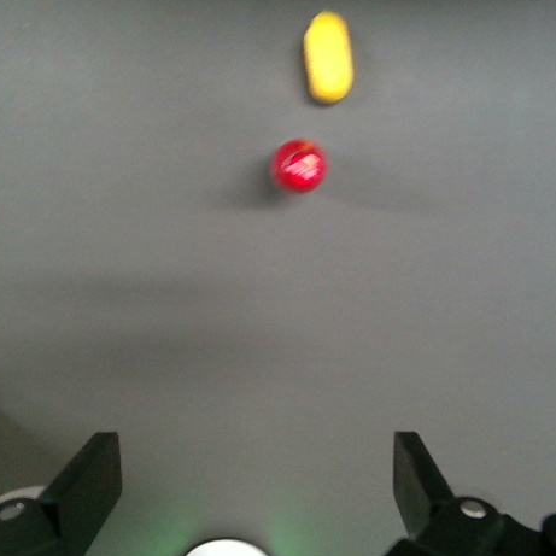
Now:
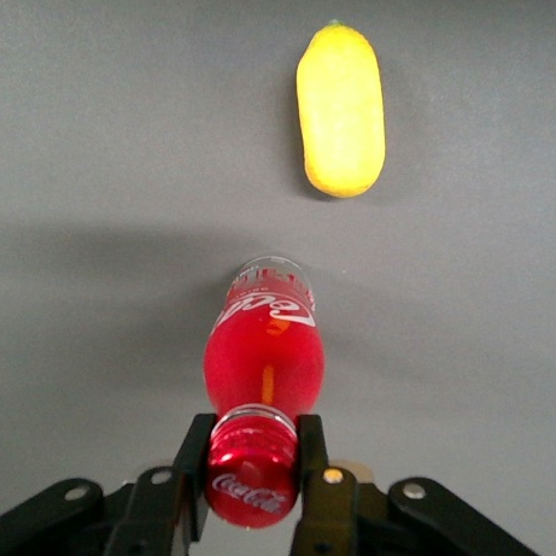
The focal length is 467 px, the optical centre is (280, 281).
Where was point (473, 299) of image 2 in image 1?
[407, 159]
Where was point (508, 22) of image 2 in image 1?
[413, 5]
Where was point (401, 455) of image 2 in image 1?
[373, 256]
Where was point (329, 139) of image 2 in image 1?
[323, 67]
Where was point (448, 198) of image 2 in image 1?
[388, 102]
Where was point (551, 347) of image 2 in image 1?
[454, 186]
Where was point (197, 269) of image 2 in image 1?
[255, 148]
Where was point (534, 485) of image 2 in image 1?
[453, 273]
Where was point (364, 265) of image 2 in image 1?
[346, 142]
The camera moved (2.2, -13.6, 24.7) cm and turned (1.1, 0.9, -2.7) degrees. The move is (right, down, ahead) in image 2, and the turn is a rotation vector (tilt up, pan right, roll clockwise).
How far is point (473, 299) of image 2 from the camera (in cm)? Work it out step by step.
Same point in image 1: (407, 159)
Lens distortion: small
With the camera's turn undone = (407, 159) rotated by (-1.1, -0.9, 2.7) degrees = (404, 175)
Shift in y = 175 - 299 = -124 px
Pixels from centre = 175 - 281 = -106 px
Depth = (focal length * move down - pixels from centre * move ahead) / shift = (467 * (-13.6) - (-106) * 24.7) / (-124) = (-6351.2 - (-2618.2)) / (-124) = -3733 / (-124) = 30.1 cm
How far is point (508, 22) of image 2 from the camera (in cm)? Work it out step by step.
Same point in image 1: (413, 5)
Lens distortion: small
With the camera's turn undone = (413, 5) rotated by (-1.1, -0.9, 2.7) degrees = (416, 24)
Shift in x = 416 - 508 = -92 px
Pixels from centre = 416 - 280 = 136 px
Depth = (focal length * move right - pixels from centre * move ahead) / shift = (467 * 2.2 - 136 * 24.7) / (-92) = (1027.4 - 3359.2) / (-92) = -2331.8 / (-92) = 25.3 cm
